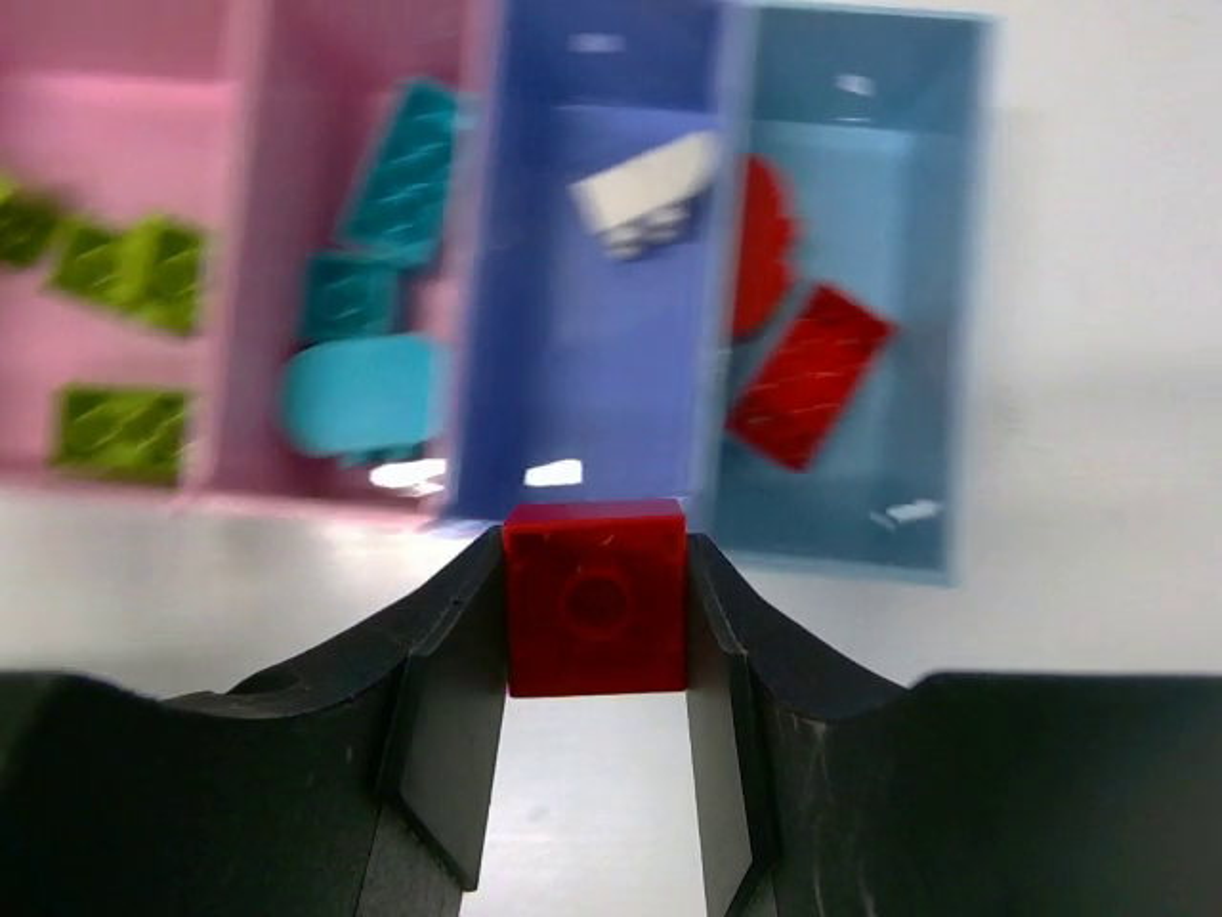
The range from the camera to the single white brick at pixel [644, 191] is twenty-six centimetres.
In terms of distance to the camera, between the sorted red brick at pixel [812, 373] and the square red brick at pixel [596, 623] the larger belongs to the sorted red brick.
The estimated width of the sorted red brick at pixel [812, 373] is three centimetres.
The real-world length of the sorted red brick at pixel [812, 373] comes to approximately six centimetres.
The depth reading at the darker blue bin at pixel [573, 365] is twenty-nine centimetres.
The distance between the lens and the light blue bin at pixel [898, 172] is twenty-eight centimetres.
